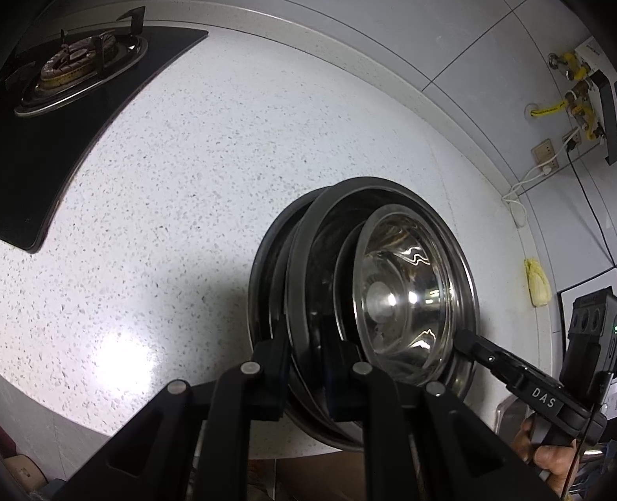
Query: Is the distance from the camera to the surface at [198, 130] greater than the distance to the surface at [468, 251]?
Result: nope
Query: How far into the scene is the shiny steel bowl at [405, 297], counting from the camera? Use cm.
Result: roughly 17.8 cm
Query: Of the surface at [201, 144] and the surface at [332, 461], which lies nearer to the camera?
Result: the surface at [332, 461]
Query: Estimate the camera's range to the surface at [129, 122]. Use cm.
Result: roughly 14.5 cm
